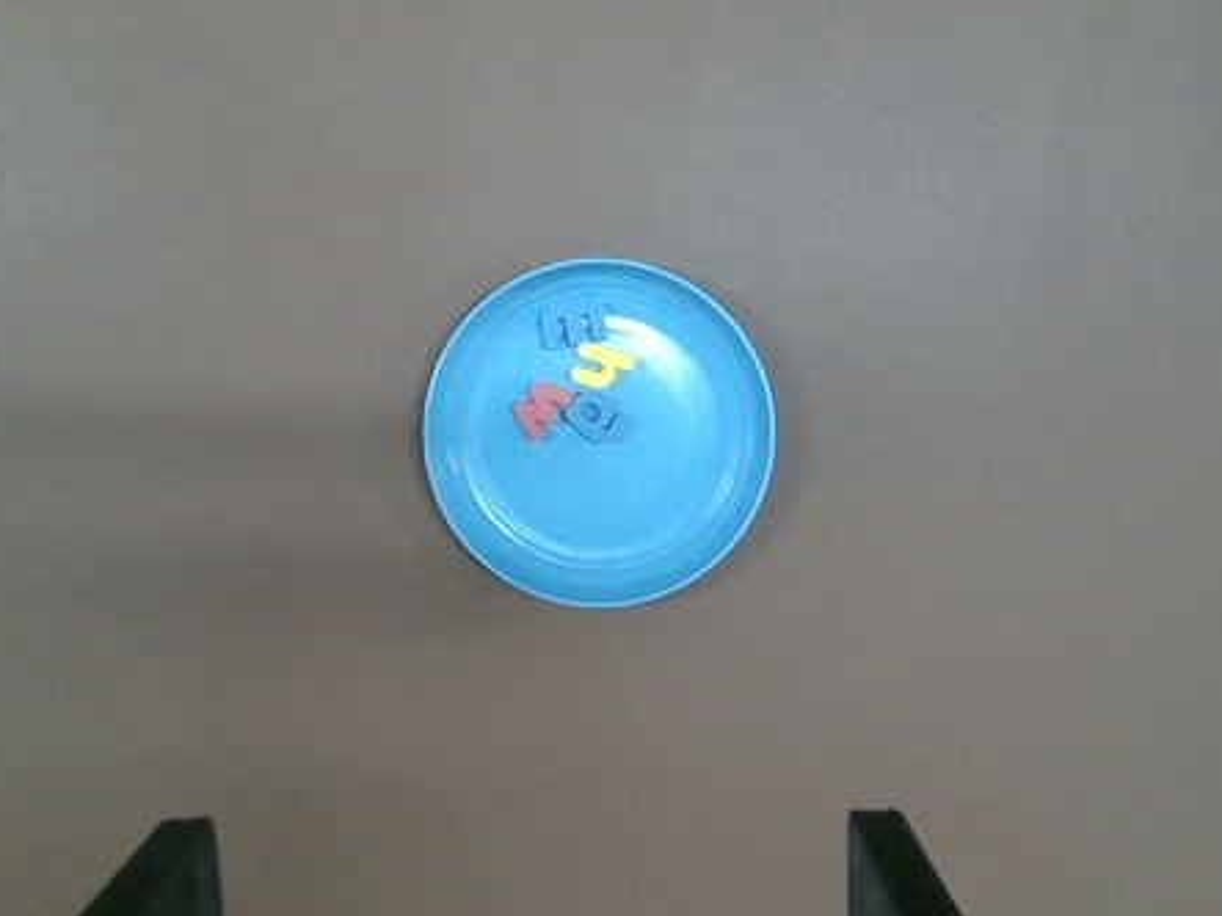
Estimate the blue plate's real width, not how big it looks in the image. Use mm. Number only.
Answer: 195
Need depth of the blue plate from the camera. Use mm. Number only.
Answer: 614
